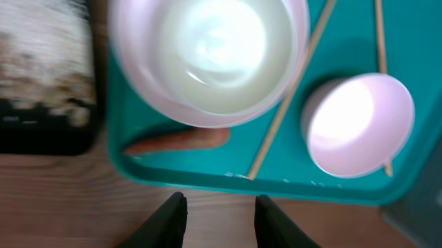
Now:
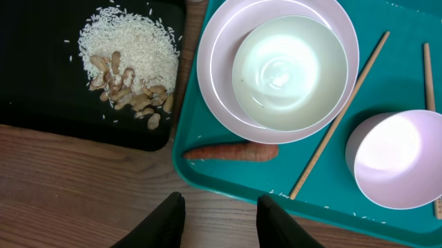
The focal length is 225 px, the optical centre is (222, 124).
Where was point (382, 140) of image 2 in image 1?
[336, 108]
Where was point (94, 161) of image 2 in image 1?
[16, 171]
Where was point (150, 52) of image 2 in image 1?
[52, 30]
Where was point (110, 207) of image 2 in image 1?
[51, 217]
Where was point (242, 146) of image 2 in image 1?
[187, 134]
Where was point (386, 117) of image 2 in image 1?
[339, 83]
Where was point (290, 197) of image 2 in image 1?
[248, 177]
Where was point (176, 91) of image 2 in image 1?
[98, 78]
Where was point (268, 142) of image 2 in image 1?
[216, 125]
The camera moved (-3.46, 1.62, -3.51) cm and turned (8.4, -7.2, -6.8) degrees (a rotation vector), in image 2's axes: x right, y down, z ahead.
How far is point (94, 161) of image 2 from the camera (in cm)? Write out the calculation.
Match in image 1: (16, 171)
Lens distortion: small
Without the rotation = (16, 171) rotated by (-8.4, 7.2, 6.8) degrees = (52, 178)
Shift in x = 52 - 94 = -42 px
Pixels from centre = 52 - 222 = -170 px
Depth = (focal length * move right - pixels from centre * move ahead) / shift = (225 * (-3.46) - (-170) * (-3.51)) / (-42) = (-778.5 - 596.7) / (-42) = -1375.2 / (-42) = 32.7 cm
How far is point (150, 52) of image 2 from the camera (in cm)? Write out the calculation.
Match in image 1: (52, 30)
Lens distortion: small
Without the rotation = (52, 30) rotated by (-8.4, 7.2, 6.8) degrees = (108, 57)
Shift in x = 108 - 150 = -42 px
Pixels from centre = 108 - 222 = -114 px
Depth = (focal length * move right - pixels from centre * move ahead) / shift = (225 * (-3.46) - (-114) * (-3.51)) / (-42) = (-778.5 - 400.14) / (-42) = -1178.64 / (-42) = 28.1 cm
